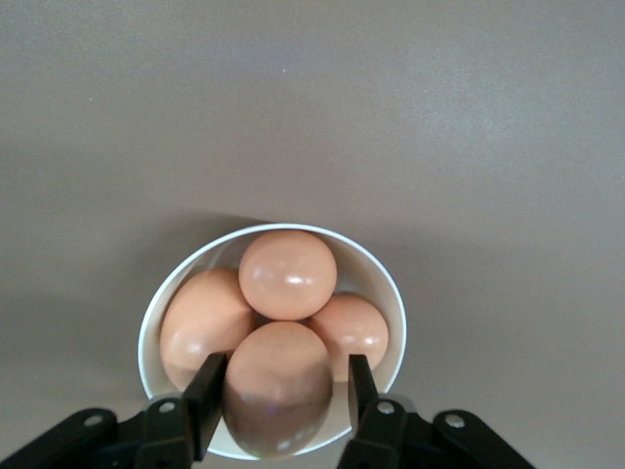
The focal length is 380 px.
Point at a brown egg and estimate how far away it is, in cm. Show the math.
Pixel: (278, 375)
Opposite edges: (224, 389), (331, 389)
Apparent size = 331 - 224 = 107 px
Physical size: about 4.1 cm
Depth = focal length * physical size / apparent size = 380 * 4.1 / 107 = 14.6 cm
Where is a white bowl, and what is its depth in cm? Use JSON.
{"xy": [363, 277], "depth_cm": 18.6}
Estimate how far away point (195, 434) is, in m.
0.120
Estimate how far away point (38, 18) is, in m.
0.154
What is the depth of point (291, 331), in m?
0.152
